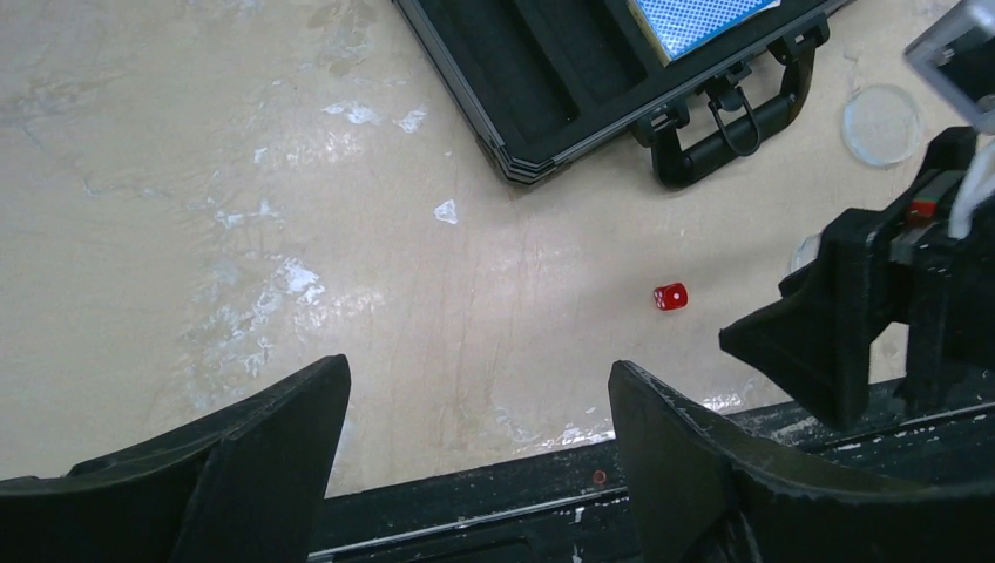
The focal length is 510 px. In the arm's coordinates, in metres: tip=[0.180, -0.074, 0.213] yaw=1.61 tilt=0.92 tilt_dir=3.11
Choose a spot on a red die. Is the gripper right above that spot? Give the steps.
Red die: pixel (671, 293)
Spot straight below the gripper: (464, 342)
Error right in the image ≈ 0.146 m
Error up in the image ≈ 0.034 m
Image right, in the arm's axes = (cos(yaw), sin(yaw)) = (cos(1.61), sin(1.61)) = (-0.039, 0.999)
Image up, in the arm's axes = (-sin(yaw), cos(yaw)) = (-0.999, -0.039)
Move = error right * image right + error up * image up = 0.146 * (-0.039, 0.999) + 0.034 * (-0.999, -0.039) = (-0.040, 0.145) m
New position = tip + move = (0.180, -0.074) + (-0.040, 0.145) = (0.140, 0.071) m
Distance to move = sqrt((-0.040)^2 + 0.145^2) = 0.150 m
Lined up (within 0.02 m)? 0.150 >= 0.02, so no
